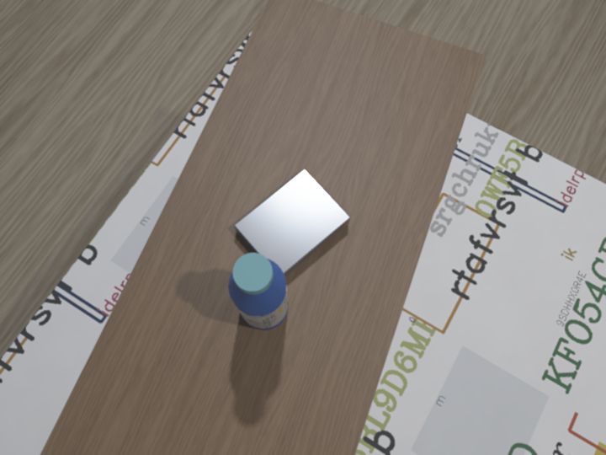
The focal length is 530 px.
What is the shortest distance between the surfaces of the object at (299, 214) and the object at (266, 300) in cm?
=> about 0.6 cm
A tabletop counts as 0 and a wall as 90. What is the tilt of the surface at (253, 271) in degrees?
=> about 0°
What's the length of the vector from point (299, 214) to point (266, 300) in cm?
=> about 15.2 cm
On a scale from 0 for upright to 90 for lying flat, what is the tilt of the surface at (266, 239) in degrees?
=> about 90°
